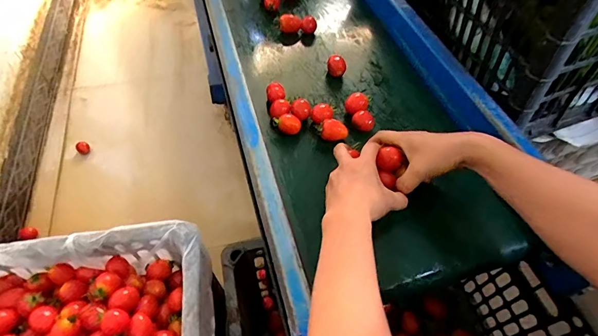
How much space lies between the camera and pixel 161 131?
3.066 feet

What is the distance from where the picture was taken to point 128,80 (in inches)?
40.46

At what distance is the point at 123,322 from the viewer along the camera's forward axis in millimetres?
429

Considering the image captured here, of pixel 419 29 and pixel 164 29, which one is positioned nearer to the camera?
pixel 419 29

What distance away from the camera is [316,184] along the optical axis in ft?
1.621

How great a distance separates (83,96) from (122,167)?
27.8 centimetres

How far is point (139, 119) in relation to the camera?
0.950 meters

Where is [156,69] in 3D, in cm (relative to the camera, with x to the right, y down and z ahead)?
(-42.1, -29.0, 104.4)

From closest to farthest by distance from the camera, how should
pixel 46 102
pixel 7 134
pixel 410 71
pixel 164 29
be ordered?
pixel 410 71 < pixel 7 134 < pixel 46 102 < pixel 164 29

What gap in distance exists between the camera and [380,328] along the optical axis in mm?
280

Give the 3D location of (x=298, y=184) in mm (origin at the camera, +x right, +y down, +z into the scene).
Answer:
(0, 22, 484)

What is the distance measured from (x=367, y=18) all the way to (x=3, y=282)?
2.394 feet

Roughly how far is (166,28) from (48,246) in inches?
33.75

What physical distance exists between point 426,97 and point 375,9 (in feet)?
0.732

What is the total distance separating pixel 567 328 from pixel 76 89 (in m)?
1.200

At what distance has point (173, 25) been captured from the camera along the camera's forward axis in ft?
3.674

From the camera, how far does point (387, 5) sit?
640 mm

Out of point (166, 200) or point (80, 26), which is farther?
point (80, 26)

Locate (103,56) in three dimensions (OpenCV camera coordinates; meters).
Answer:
(-0.590, -0.336, 1.069)

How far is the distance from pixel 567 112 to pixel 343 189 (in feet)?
1.561

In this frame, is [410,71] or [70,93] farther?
[70,93]

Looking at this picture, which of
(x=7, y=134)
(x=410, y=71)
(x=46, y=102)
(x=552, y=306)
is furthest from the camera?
(x=46, y=102)

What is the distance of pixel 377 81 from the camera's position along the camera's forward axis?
0.604m
